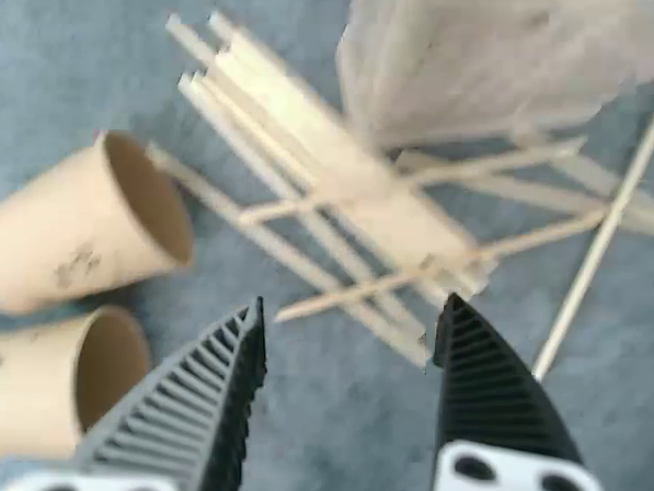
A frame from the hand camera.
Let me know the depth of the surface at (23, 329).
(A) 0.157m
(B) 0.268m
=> (B)
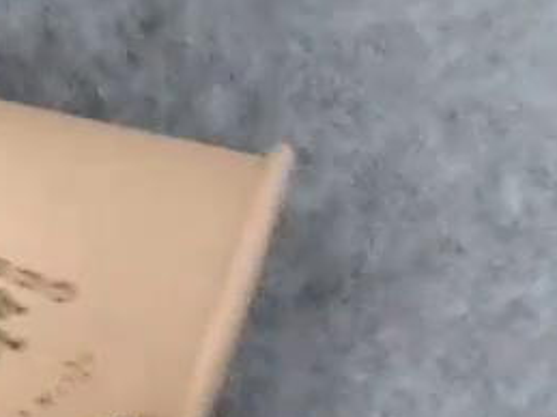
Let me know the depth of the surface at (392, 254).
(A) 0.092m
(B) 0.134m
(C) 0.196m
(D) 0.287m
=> (C)
